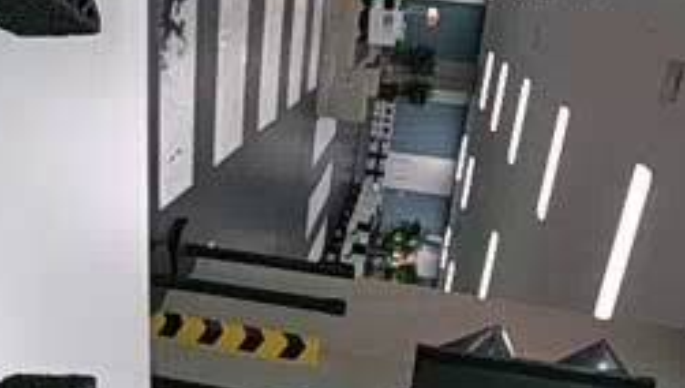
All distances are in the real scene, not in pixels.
Distance of the point at 304,77 relative to the point at 304,359?
Answer:
My estimate is 3.54 m.
Is the distance from the camera to the point at 260,135 greater than the distance to the point at 304,359? Yes or no?
Answer:
yes
please estimate depth for the point at 298,321
Answer:
2.83 m, roughly.
What is the true 3D distance from the point at 260,135 to the point at 569,9?
Answer:
That's roughly 4.37 m.
What's the z-distance of the point at 664,301 from the camera?
Answer:
Somewhere near 3.56 m.
depth of the point at 457,34 relative to the point at 569,9, how much more
Answer:
8.08 m farther.
Now find how far the point at 664,301 is from the point at 457,34.
Answer:
Estimated: 12.30 m.
The point at 304,77 — depth?
Answer:
It's about 5.65 m away.
